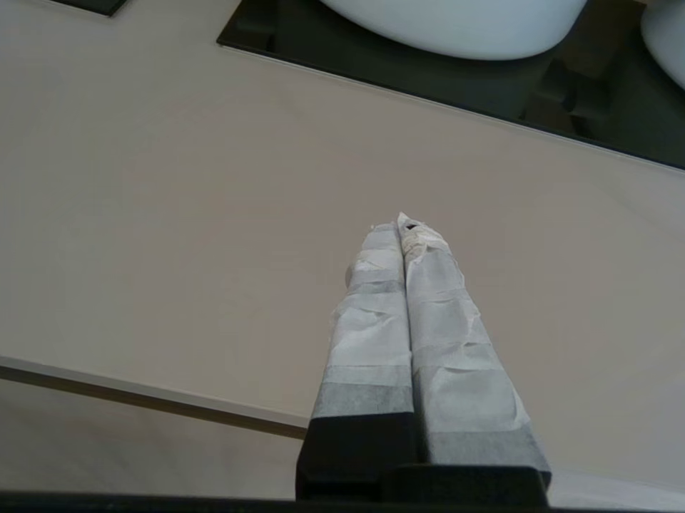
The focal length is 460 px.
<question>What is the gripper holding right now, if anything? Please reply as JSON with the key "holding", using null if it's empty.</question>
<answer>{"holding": null}</answer>
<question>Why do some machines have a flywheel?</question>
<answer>A flywheel stores rotational energy so the machine runs more smoothly.</answer>
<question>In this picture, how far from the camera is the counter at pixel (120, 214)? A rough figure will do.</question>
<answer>27 cm.</answer>
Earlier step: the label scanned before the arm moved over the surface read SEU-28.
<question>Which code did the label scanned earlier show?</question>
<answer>The label scanned earlier read SEU-28.</answer>
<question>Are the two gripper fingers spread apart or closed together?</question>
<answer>The two fingers are closed together.</answer>
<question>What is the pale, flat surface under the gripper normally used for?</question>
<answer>It is normally used as a work surface for setting things down and doing tasks on.</answer>
